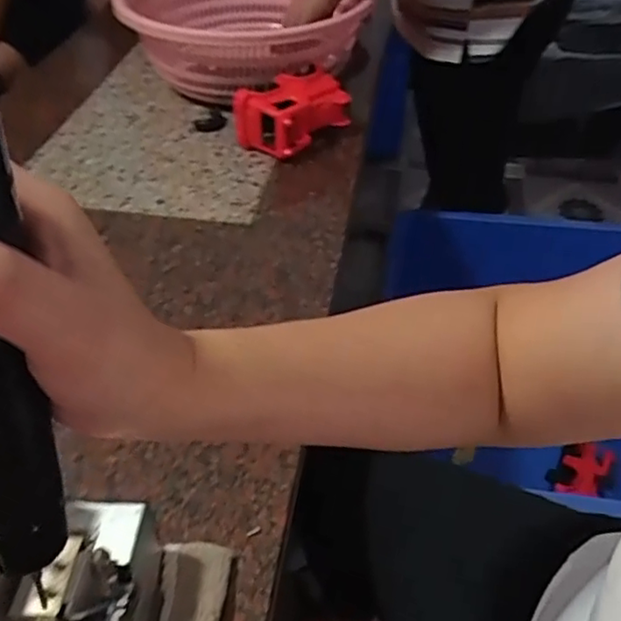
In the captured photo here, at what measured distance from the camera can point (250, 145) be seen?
33.81 inches

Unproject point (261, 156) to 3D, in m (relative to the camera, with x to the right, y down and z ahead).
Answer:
(-0.067, -0.210, 0.845)

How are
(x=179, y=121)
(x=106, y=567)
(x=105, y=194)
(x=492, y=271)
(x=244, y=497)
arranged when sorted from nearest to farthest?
(x=106, y=567)
(x=244, y=497)
(x=105, y=194)
(x=179, y=121)
(x=492, y=271)

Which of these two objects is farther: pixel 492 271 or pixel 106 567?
pixel 492 271

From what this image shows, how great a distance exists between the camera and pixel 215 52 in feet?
2.762

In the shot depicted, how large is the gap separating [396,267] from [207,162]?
603mm

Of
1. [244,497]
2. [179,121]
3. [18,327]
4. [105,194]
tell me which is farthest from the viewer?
[179,121]

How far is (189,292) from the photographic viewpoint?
64.6 cm

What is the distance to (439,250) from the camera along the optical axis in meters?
1.262

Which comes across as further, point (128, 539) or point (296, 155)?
point (296, 155)

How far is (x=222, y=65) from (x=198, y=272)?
1.179 ft

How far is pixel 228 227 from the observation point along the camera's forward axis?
2.409ft

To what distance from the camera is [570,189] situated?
207.0 centimetres

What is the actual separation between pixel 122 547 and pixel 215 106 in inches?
28.59

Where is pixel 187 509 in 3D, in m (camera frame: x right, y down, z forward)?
(-0.093, 0.151, 0.471)

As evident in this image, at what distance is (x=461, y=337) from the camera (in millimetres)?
328

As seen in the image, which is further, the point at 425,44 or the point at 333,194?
the point at 425,44

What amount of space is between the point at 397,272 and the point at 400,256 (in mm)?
51

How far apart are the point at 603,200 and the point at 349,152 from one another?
4.775 feet

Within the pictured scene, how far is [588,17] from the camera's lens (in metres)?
1.924

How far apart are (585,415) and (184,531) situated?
303mm

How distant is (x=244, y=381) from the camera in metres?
0.246

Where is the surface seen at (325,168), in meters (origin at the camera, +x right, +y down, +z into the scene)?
(0.020, -0.190, 0.828)
